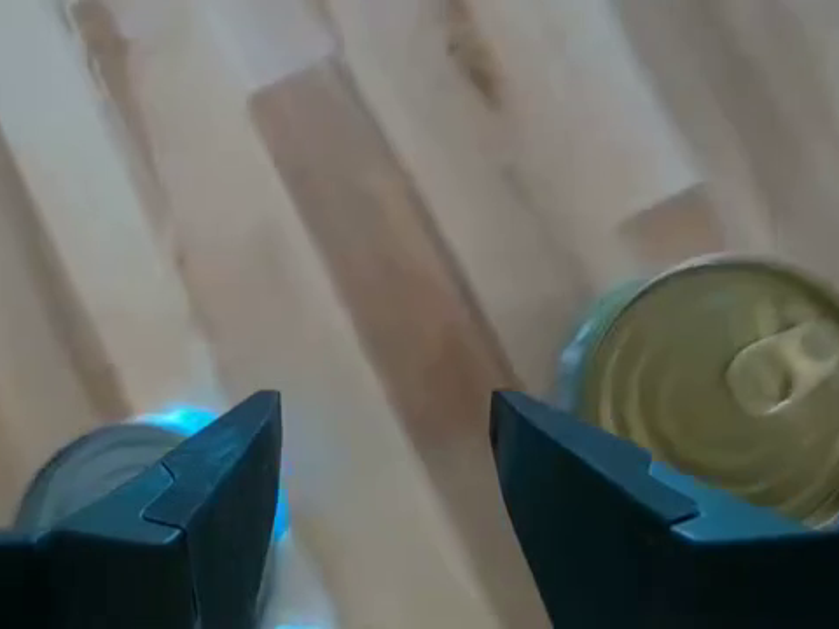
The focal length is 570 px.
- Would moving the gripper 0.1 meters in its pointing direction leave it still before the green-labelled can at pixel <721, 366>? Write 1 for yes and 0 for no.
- 0
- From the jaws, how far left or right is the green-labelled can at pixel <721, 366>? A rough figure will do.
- right by 0.10 meters
